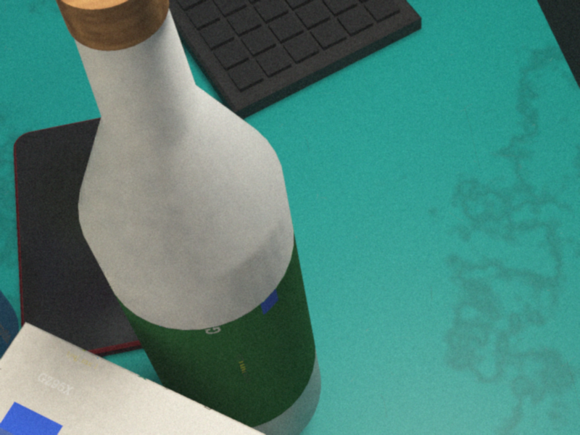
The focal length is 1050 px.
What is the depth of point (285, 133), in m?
0.622
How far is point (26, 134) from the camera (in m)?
0.630
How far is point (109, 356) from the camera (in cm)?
55.9
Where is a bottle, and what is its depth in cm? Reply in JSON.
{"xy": [192, 225], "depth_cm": 35.1}
